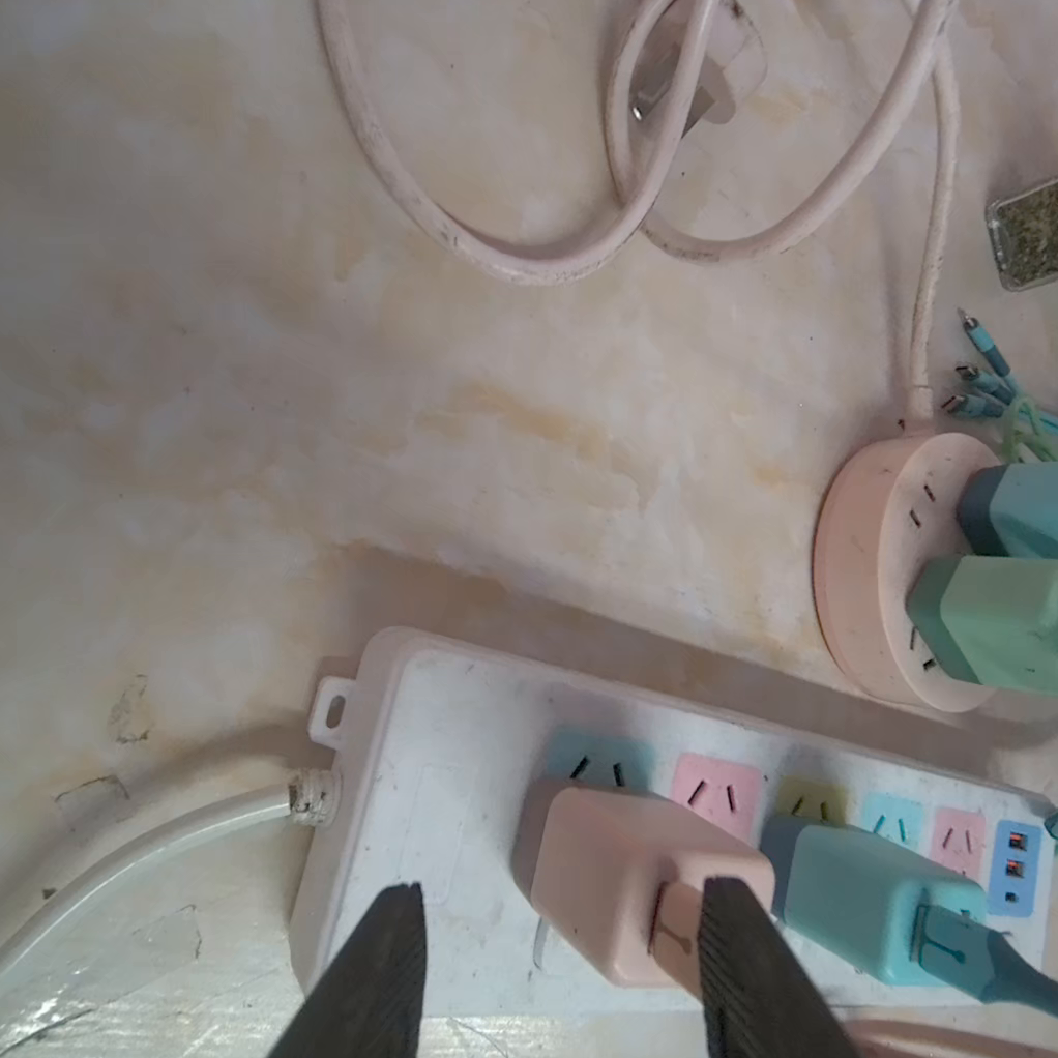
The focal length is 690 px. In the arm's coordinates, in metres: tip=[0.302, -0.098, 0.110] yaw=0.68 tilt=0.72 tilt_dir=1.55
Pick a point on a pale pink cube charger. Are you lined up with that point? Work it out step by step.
Pale pink cube charger: at (619, 908)
Where the gripper would land if lowered vertically: (397, 794)
Offset right in the picture ≈ 0.031 m
Offset up in the picture ≈ -0.015 m
Picture right, in the arm's axes = (cos(yaw), sin(yaw)) = (cos(0.68), sin(0.68)) = (0.778, 0.629)
Picture up, in the arm's axes = (-sin(yaw), cos(yaw)) = (-0.629, 0.778)
Move = offset right · picture right + offset up · picture up = 0.031 · (0.778, 0.629) + (-0.015) · (-0.629, 0.778) = (0.034, 0.008) m
New position = tip + move = (0.302, -0.098) + (0.034, 0.008) = (0.336, -0.090) m
Distance to move = √(0.034² + 0.008²) = 0.035 m
Lined up (within 0.02 m)? 0.035 ≥ 0.02, so no
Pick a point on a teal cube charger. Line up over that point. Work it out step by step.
Teal cube charger: at (877, 908)
Where the gripper would land if lowered vertically: (397, 794)
Offset right in the picture ≈ 0.112 m
Offset up in the picture ≈ -0.034 m
Picture right, in the arm's axes = (cos(yaw), sin(yaw)) = (cos(0.68), sin(0.68)) = (0.778, 0.629)
Picture up, in the arm's axes = (-sin(yaw), cos(yaw)) = (-0.629, 0.778)
Move = offset right · picture right + offset up · picture up = 0.112 · (0.778, 0.629) + (-0.034) · (-0.629, 0.778) = (0.109, 0.044) m
New position = tip + move = (0.302, -0.098) + (0.109, 0.044) = (0.411, -0.054) m
Distance to move = √(0.109² + 0.044²) = 0.118 m
Lined up to begin with (within 0.02 m)? 0.118 ≥ 0.02, so no
